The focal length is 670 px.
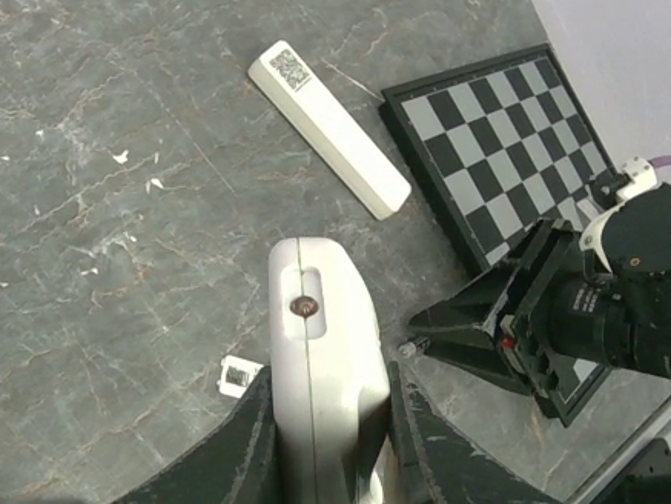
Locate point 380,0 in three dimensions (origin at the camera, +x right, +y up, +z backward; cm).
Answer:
(4.1, 23.0, -62.3)

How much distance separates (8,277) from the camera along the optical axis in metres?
0.337

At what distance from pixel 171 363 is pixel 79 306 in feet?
0.192

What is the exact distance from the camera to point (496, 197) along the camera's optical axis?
58.9 centimetres

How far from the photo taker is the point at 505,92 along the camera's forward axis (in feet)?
2.177

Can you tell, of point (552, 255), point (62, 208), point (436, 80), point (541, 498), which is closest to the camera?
point (541, 498)

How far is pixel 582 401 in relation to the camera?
55.8cm

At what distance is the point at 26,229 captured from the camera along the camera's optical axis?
0.352m

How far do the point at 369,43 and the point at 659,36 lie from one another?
39.2cm

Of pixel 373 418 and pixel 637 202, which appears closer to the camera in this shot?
pixel 373 418

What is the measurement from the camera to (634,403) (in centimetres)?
65.2

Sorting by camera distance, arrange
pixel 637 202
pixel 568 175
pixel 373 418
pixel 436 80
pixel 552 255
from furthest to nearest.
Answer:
pixel 568 175
pixel 436 80
pixel 552 255
pixel 637 202
pixel 373 418

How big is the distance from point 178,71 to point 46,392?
229 millimetres

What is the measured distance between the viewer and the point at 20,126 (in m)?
0.370

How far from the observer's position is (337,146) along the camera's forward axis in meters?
0.490

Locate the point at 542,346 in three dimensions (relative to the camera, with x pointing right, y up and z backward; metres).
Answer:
(0.131, -0.060, -0.416)

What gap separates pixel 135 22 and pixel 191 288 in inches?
7.20

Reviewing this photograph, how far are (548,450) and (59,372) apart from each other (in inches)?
15.60

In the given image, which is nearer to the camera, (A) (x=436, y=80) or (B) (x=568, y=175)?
(A) (x=436, y=80)

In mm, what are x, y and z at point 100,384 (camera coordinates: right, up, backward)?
(-123, -70, -344)

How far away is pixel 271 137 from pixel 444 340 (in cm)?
18.8

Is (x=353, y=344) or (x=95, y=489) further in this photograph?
(x=95, y=489)

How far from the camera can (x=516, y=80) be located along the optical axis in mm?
687
